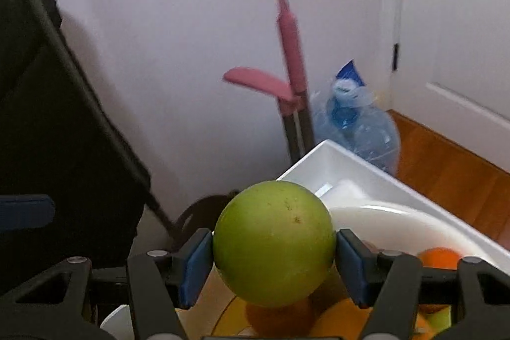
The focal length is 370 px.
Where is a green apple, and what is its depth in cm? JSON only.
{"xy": [273, 234], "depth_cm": 11.8}
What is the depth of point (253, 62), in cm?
84.1
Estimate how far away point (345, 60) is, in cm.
112.2
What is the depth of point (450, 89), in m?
1.115
